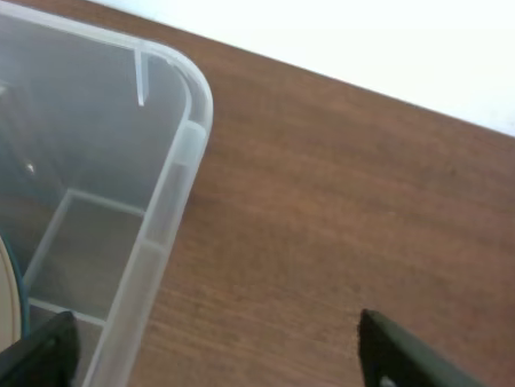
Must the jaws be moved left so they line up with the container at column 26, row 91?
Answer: yes
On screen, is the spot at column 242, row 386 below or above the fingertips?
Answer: below
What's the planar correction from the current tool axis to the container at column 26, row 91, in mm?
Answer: 86 millimeters to the left and 45 millimeters up
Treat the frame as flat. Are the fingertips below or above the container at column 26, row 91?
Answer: below
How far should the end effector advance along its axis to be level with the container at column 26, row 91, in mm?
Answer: 103 millimeters
